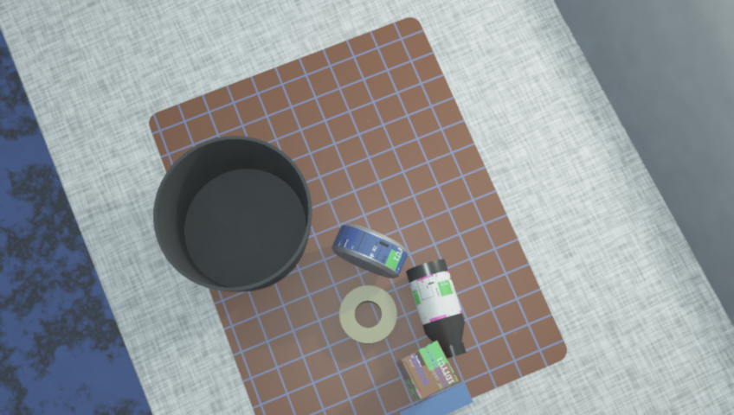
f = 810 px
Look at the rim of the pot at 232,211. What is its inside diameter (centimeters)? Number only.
17

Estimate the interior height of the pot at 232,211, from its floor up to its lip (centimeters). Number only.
10

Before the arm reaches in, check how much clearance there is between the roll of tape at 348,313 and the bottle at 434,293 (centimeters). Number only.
2

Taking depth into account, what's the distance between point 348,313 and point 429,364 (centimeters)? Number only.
16

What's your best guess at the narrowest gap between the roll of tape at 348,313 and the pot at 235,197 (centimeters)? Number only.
7

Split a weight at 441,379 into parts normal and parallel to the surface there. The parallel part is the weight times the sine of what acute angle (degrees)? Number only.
0

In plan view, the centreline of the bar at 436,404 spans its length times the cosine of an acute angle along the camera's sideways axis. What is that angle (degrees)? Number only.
24

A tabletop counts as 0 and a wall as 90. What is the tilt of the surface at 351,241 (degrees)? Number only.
30

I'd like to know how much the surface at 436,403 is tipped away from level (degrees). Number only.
0

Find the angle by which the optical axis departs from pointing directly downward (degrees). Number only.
12

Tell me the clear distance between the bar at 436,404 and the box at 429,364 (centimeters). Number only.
1

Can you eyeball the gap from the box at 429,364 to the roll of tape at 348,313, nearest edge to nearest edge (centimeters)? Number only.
3

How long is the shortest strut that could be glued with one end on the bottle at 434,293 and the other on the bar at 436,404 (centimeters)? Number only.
3

